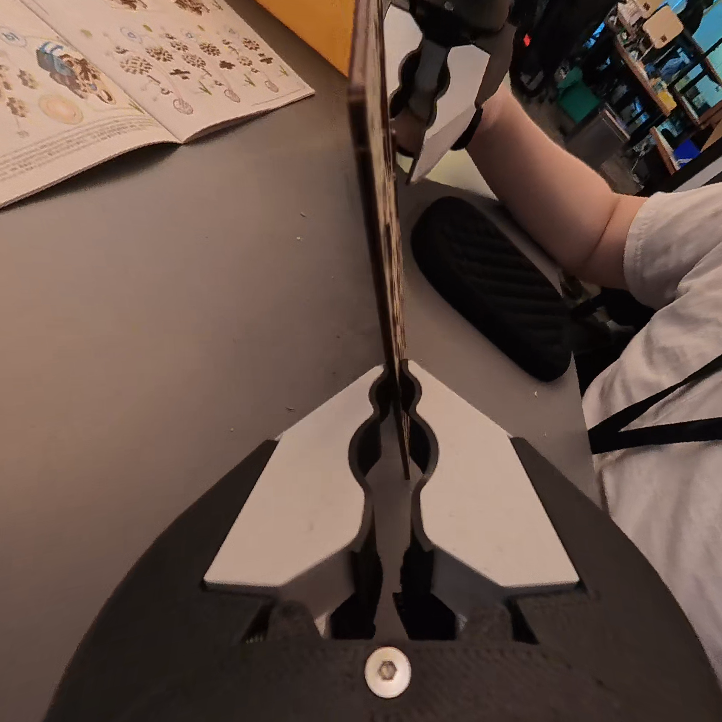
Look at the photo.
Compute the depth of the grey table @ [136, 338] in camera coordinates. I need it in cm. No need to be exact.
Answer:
Around 18 centimeters.
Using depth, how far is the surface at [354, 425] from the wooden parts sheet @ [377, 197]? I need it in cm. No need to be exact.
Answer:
Around 5 centimeters.
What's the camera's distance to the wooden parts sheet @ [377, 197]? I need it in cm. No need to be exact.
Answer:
Around 7 centimeters.
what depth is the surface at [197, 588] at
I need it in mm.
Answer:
Around 63 millimeters.
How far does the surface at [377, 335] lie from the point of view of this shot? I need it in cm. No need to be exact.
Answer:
Around 25 centimeters.
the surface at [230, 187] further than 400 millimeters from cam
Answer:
No.
